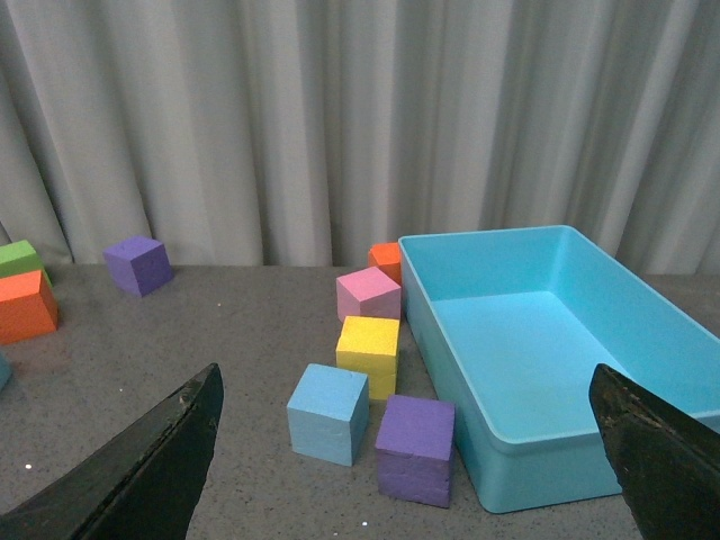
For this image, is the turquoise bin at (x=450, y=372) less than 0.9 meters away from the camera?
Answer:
Yep.
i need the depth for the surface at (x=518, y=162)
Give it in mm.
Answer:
Approximately 678 millimeters.
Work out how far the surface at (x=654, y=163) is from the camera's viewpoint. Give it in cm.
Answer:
Approximately 65.0 centimeters.
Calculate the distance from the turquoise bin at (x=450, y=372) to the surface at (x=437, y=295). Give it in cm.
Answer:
Approximately 23.2 centimeters.
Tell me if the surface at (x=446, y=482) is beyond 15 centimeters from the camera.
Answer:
Yep.
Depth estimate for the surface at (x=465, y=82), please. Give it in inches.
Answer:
Approximately 23.8 inches.
